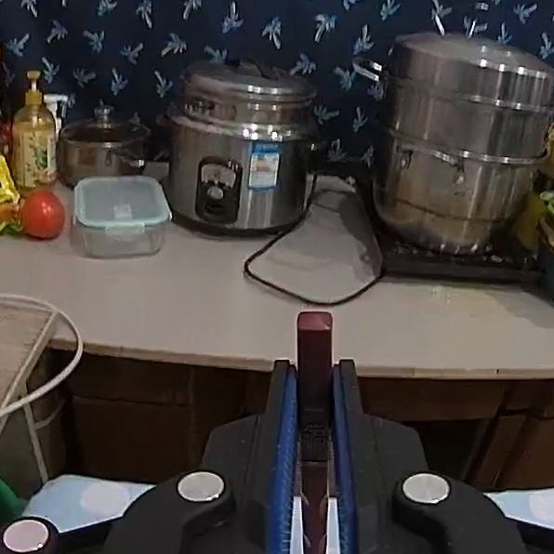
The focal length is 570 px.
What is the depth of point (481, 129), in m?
0.80
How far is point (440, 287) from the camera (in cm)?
88.5
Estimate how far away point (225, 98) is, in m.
0.86
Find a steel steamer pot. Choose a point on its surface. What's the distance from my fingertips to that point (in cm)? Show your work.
Where the fingertips would meet: at (312, 375), depth ~ 13.1 cm
Steel steamer pot: at (469, 108), depth ~ 79.0 cm
Forward = object depth - fingertip depth = 79.0 - 13.1 = 65.9 cm
Right of the fingertips ~ 22.4 cm
Down from the fingertips ~ -20.5 cm
Distance = sqrt(forward**2 + right**2 + down**2) = sqrt(65.9**2 + 22.4**2 + (-20.5)**2) = 72.6 cm
